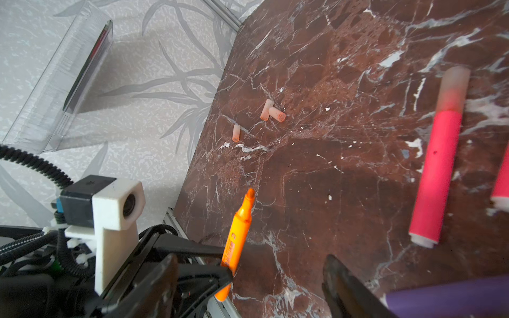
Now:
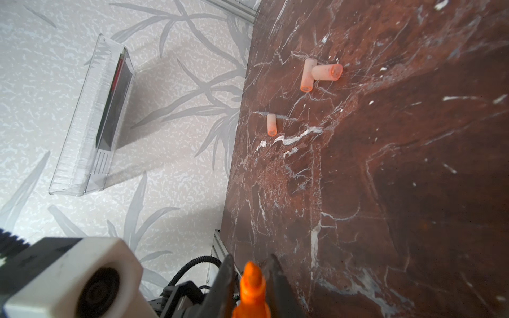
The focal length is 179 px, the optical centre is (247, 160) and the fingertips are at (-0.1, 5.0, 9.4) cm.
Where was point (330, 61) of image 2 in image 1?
[280, 107]
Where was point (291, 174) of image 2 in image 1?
[243, 173]
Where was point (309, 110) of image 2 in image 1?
[263, 133]
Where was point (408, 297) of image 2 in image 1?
[284, 242]
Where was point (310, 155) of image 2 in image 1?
[257, 163]
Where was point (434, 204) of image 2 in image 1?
[302, 201]
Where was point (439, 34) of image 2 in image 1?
[323, 123]
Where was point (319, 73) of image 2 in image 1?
[272, 113]
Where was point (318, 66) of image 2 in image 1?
[273, 108]
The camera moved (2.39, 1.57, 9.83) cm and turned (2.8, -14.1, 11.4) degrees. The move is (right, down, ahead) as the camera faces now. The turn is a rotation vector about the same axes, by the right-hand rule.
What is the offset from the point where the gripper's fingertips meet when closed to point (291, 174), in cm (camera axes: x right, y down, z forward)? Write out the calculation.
Match in image 1: (243, 173)
Lens distortion: small
Without the rotation = (243, 173) rotated by (-2.8, 14.1, -11.4) degrees = (291, 178)
Shift in y = 178 − 174 = 4 px, too small to triangulate
Estimated depth ≈ 24.5 cm
Right of the camera ≈ 5.9 cm
Down from the camera ≈ 1.8 cm
From the fingertips = (right, down, depth) − fingertips = (5.9, 1.8, 24.5) − (-0.1, 5.0, 9.4) = (6.0, -3.2, 15.1) cm
Would the fingertips close on that exact spot? no
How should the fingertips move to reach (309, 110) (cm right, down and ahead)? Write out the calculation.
Match in image 1: (263, 133)
Lens distortion: small
Without the rotation = (263, 133) rotated by (-2.8, 14.1, -11.4) degrees = (304, 133)
Shift in y = 133 − 110 = 23 px
Pixels from centre = 133 − 160 = -27 px
Depth = (focal length × move down − pixels from centre × move ahead) / shift = (179 × 1.57 − (-27) × 9.83) / 23 = (281.03 − (-265.41)) / 23 = 546.44 / 23 = 23.8 cm
Right of the camera ≈ 8.2 cm
Down from the camera ≈ -6.2 cm
From the fingertips = (right, down, depth) − fingertips = (8.2, -6.2, 23.8) − (-0.1, 5.0, 9.4) = (8.3, -11.2, 14.4) cm
Would the fingertips close on that exact spot? no
